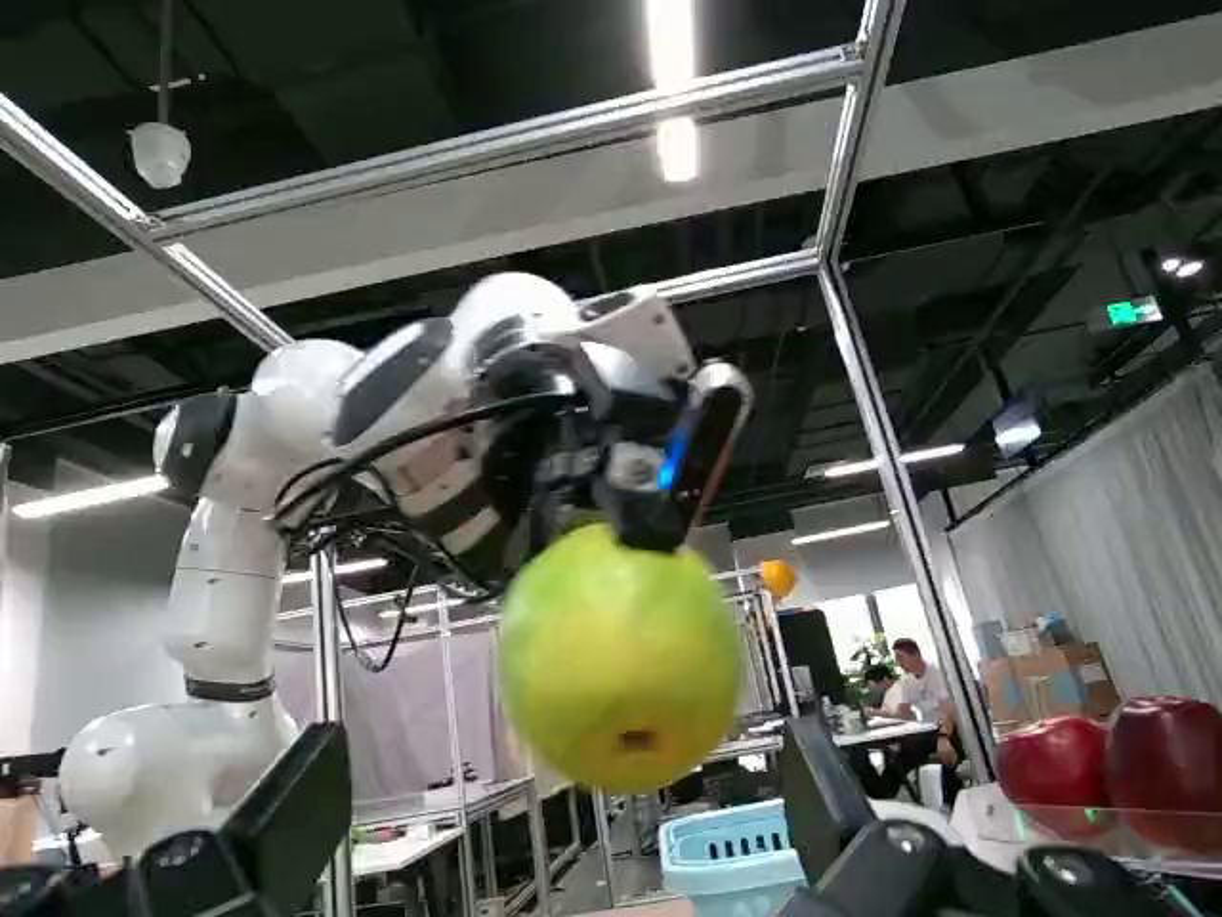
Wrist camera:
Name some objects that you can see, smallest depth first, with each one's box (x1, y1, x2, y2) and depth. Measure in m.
red apple: [1107, 697, 1222, 852], 0.420 m
red apple: [997, 716, 1109, 839], 0.476 m
light blue plastic basket: [659, 799, 806, 917], 0.599 m

